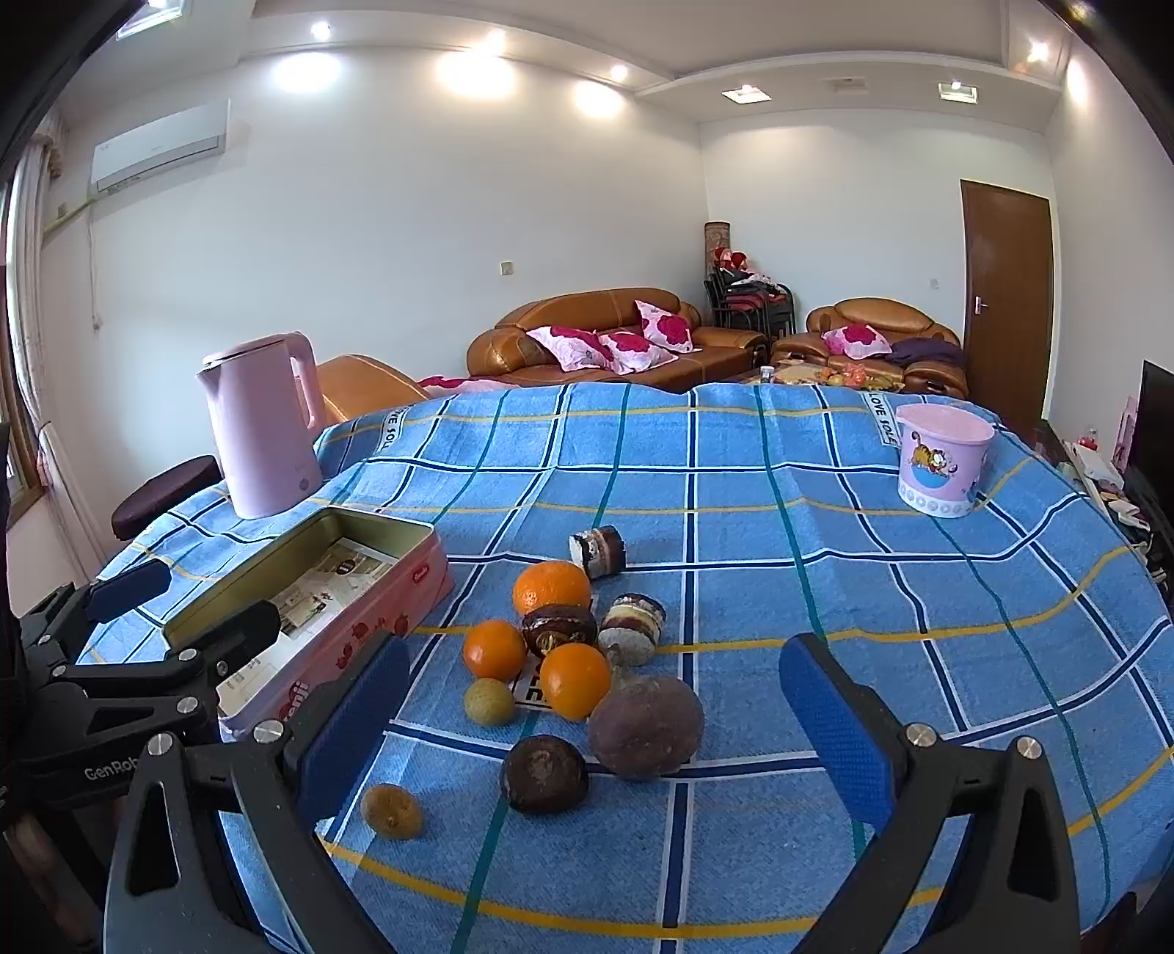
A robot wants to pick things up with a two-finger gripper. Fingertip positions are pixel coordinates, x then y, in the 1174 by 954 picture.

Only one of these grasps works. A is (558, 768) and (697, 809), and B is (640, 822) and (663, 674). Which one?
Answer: B

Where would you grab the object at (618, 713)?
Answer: [[612, 826], [670, 670]]

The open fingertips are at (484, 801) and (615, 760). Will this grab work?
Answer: No

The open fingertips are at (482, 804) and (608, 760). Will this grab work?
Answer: No

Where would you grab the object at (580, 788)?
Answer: [[547, 845], [548, 727]]

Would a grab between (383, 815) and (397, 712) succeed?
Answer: No

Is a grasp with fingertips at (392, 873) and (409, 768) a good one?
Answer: Yes

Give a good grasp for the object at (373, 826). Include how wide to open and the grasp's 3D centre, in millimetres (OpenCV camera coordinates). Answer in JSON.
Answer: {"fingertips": [[362, 849], [428, 783]], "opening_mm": 48, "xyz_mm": [-89, 141, 154]}

